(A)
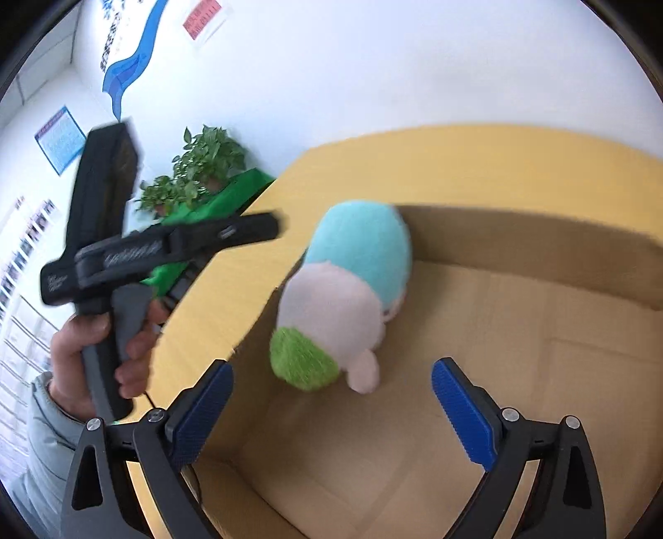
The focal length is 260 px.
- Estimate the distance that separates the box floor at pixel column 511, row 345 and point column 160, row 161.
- Approximately 198.4 cm
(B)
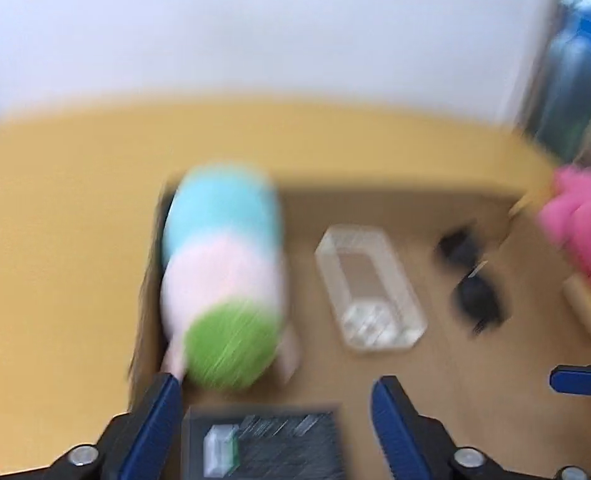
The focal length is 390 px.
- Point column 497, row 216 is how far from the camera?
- Approximately 43.5 cm
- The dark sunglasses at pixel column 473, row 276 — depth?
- Approximately 36.7 cm
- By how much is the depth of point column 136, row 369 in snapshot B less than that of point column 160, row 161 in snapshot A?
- 114.5 cm
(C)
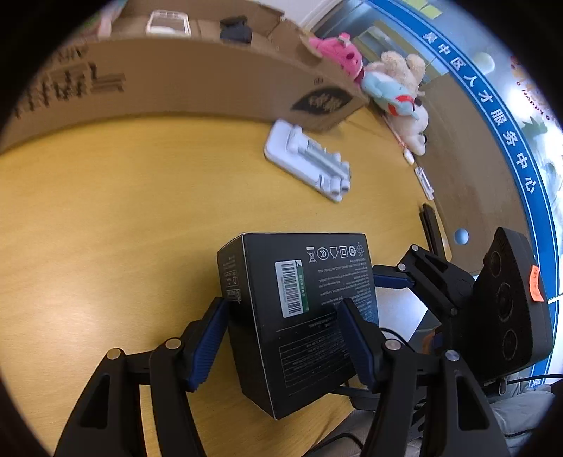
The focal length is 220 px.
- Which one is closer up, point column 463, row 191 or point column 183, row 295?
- Point column 183, row 295
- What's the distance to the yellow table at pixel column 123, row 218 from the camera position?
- Approximately 10.6 cm
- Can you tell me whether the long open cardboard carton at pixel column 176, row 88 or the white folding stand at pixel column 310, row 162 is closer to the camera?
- The long open cardboard carton
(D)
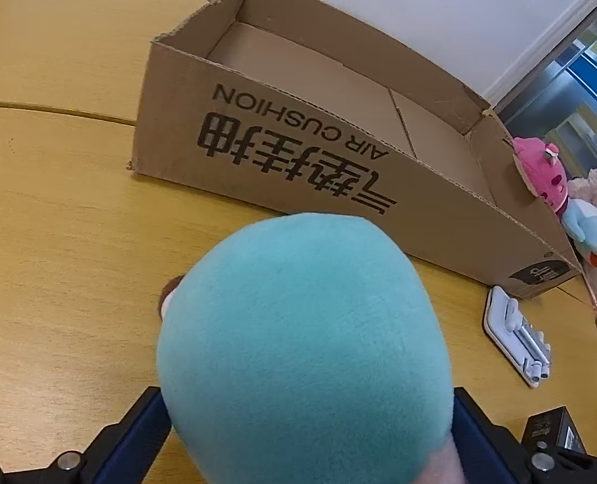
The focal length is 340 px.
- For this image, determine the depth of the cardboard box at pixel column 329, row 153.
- Approximately 16.9 cm
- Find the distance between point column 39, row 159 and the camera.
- Approximately 15.8 cm
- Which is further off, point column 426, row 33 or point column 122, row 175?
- Point column 426, row 33
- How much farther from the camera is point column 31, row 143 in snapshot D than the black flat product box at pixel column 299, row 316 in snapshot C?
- 5.8 cm
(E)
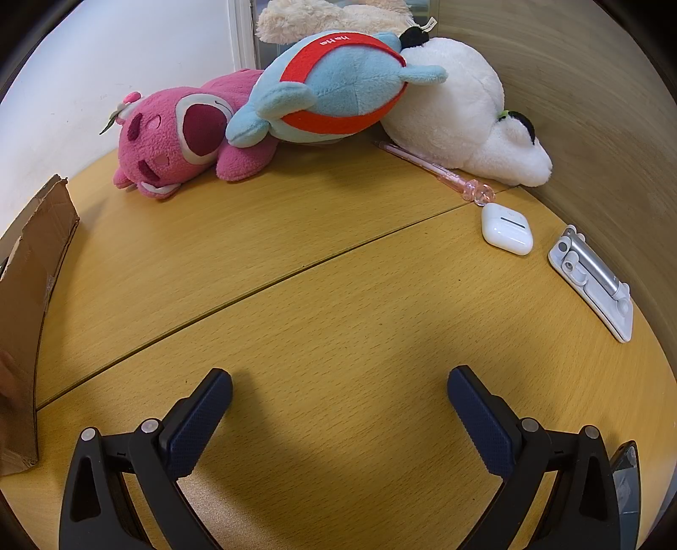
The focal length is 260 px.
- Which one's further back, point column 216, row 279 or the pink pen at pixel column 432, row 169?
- The pink pen at pixel column 432, row 169
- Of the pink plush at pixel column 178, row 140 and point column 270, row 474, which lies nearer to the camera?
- Point column 270, row 474
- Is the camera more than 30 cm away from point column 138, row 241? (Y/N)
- N
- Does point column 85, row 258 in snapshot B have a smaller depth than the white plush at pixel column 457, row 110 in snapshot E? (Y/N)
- N
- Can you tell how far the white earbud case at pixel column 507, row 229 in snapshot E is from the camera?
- Approximately 16.2 cm
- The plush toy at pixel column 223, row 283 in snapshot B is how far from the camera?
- Approximately 23.0 cm
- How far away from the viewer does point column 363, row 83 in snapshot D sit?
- Approximately 41.3 cm
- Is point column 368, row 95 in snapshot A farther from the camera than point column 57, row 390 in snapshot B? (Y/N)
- Y
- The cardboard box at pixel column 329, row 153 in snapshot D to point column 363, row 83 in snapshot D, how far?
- Approximately 30.5 cm
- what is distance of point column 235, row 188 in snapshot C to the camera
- Approximately 16.0 cm
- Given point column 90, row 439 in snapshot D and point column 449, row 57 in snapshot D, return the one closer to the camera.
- Point column 90, row 439 in snapshot D
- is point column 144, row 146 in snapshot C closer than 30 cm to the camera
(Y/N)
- Y
